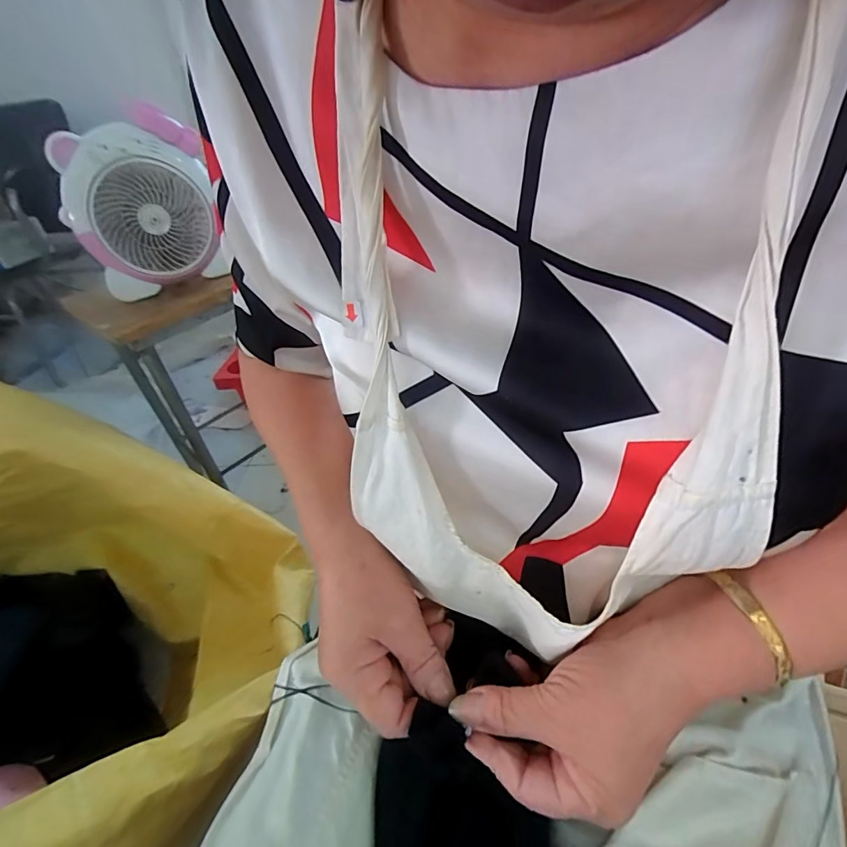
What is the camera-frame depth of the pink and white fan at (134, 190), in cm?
83.1
